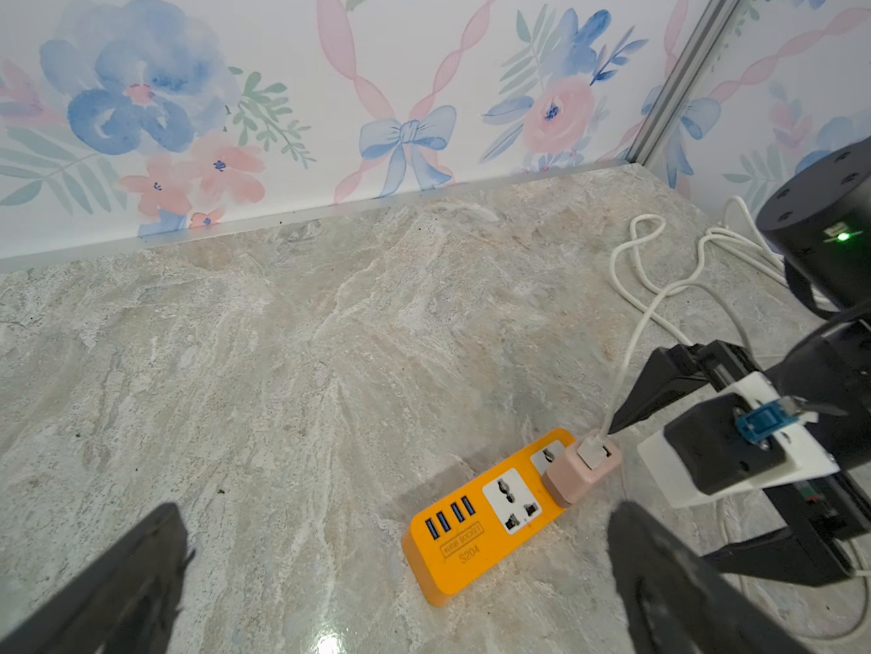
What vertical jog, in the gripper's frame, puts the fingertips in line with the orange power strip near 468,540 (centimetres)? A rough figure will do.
The gripper should go 20 centimetres down.
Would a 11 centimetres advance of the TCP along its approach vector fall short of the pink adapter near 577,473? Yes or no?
Yes
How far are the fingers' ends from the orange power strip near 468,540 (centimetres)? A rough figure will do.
24 centimetres, roughly.
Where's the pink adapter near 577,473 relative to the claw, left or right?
Pretty sure it's right.
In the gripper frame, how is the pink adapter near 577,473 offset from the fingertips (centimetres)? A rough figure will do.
It's 12 centimetres right, 16 centimetres down and 15 centimetres forward.
